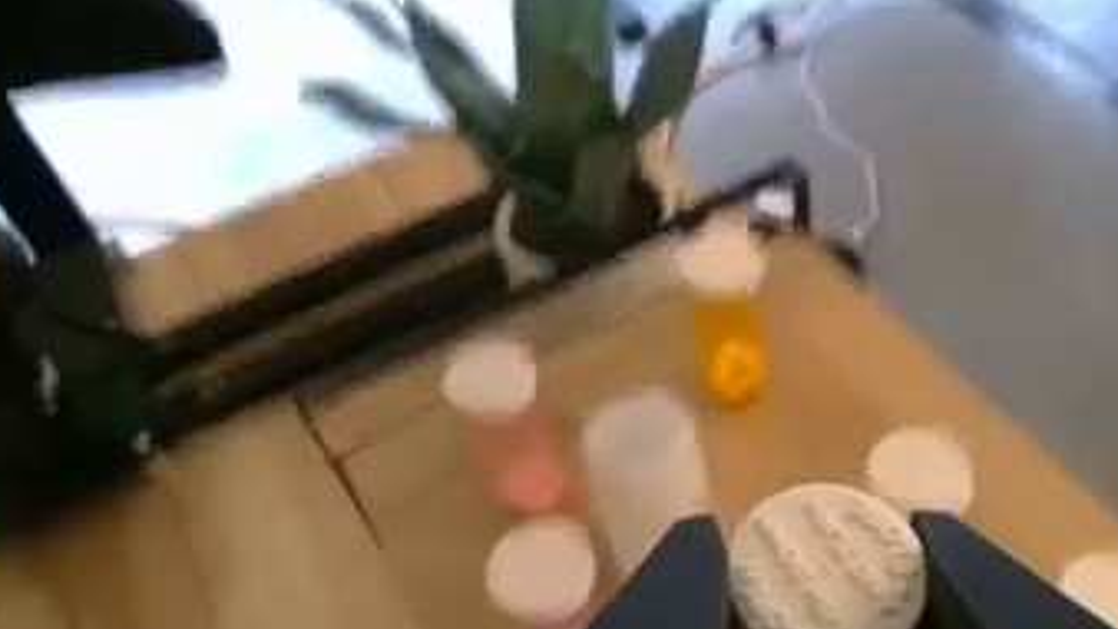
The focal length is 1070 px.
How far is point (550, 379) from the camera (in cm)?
39.4
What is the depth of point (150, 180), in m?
2.120
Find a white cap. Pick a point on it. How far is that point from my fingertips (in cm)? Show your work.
Where the fingertips would meet: pixel (819, 562), depth ≈ 10.9 cm
White cap: pixel (544, 564), depth ≈ 26.7 cm
Ahead = object depth - fingertip depth = 26.7 - 10.9 = 15.8 cm
Right of the fingertips ≈ -5.3 cm
Down from the fingertips ≈ 2.7 cm
Straight-line distance = sqrt(ahead^2 + right^2 + down^2) = sqrt(15.8^2 + (-5.3)^2 + 2.7^2) = 16.9 cm
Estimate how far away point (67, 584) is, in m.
0.531
